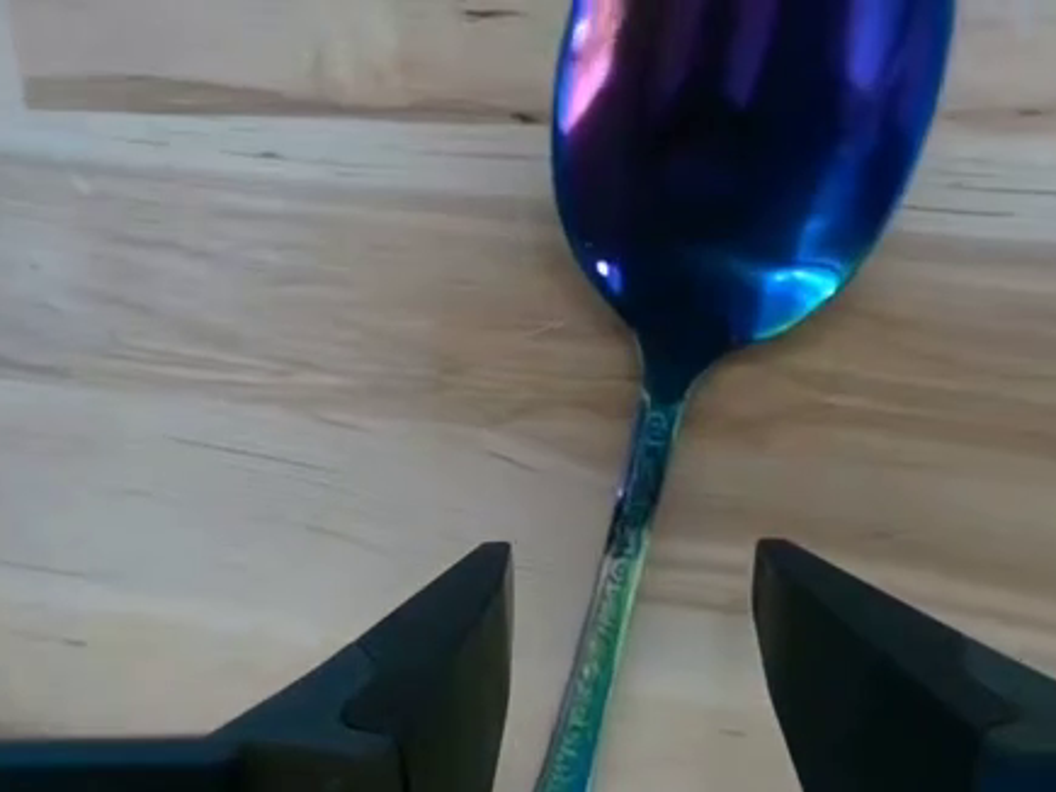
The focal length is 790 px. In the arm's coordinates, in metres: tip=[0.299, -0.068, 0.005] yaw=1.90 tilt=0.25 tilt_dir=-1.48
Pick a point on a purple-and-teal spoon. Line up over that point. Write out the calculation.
Purple-and-teal spoon: at (712, 222)
Where the gripper would land: (658, 530)
Error right in the picture: about 0.006 m
Error up in the picture: about 0.046 m
Picture right, in the arm's axes = (cos(yaw), sin(yaw)) = (cos(1.90), sin(1.90)) = (-0.323, 0.946)
Picture up, in the arm's axes = (-sin(yaw), cos(yaw)) = (-0.946, -0.323)
Move = error right * picture right + error up * picture up = 0.006 * (-0.323, 0.946) + 0.046 * (-0.946, -0.323) = (-0.045, -0.009) m
New position = tip + move = (0.299, -0.068) + (-0.045, -0.009) = (0.254, -0.077) m
Distance to move = sqrt((-0.045)^2 + (-0.009)^2) = 0.046 m
Lined up already (within 0.02 m)? 0.046 >= 0.02, so no
